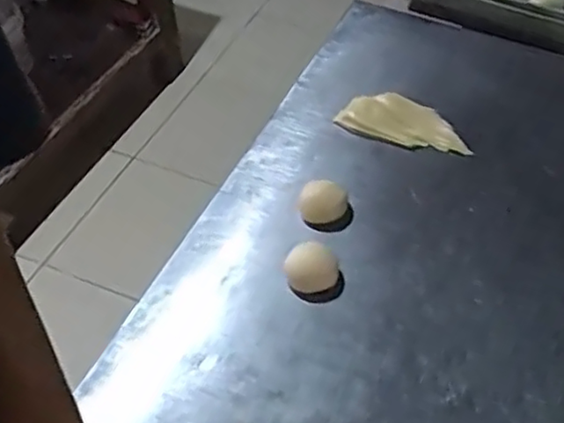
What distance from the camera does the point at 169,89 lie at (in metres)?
1.862

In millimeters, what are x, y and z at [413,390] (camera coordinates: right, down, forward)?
(115, 156, 555)

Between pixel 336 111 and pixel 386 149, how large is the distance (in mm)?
87

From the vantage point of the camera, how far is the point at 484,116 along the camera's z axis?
79.8 centimetres

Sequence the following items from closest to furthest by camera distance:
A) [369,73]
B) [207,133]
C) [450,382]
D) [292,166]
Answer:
[450,382]
[292,166]
[369,73]
[207,133]

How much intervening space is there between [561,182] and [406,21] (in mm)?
342

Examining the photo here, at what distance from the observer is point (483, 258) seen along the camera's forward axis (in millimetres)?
644

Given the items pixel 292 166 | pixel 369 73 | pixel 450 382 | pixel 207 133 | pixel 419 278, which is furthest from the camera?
pixel 207 133

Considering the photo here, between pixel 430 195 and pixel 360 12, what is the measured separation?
0.325 meters

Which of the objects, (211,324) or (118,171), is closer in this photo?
(211,324)

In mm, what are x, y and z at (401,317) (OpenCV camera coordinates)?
(114, 101, 608)

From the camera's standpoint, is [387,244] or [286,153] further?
[286,153]

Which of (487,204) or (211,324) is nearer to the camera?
(211,324)

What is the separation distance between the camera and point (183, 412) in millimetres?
555

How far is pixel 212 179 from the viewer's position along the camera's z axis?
1797mm

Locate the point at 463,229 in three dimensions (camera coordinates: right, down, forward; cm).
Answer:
(19.1, 1.9, 66.5)

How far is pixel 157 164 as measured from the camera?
1.811m

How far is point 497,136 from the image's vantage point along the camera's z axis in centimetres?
76.3

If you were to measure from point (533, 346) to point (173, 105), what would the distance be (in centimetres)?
144.7

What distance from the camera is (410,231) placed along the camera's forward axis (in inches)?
26.15

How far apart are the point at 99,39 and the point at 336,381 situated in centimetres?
141.9

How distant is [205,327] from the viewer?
0.599 m

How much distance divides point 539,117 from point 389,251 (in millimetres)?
313
